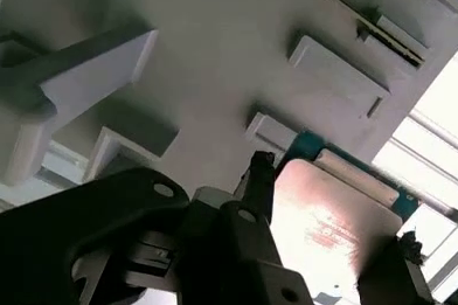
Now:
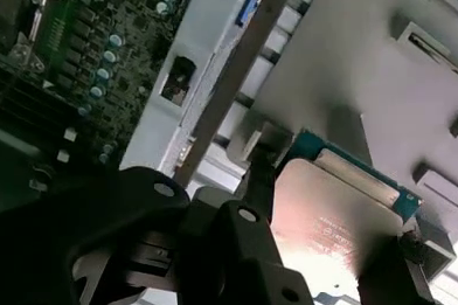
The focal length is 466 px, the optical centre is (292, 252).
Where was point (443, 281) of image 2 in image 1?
hidden
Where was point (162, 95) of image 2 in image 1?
out of view
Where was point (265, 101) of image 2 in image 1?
[17, 12]
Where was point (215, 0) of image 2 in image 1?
out of view
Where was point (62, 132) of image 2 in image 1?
out of view
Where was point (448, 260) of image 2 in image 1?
hidden
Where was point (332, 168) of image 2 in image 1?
moved
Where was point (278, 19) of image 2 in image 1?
out of view
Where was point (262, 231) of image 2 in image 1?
on the gripper
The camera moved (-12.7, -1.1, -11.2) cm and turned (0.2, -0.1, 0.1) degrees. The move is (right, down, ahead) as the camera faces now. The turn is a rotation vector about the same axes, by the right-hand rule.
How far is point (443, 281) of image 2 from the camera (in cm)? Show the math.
Same point in image 1: hidden, so can't triangulate
Estimated depth: about 45.6 cm
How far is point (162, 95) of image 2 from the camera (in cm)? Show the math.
Same point in image 1: out of view, so can't triangulate
Estimated depth: about 19.7 cm
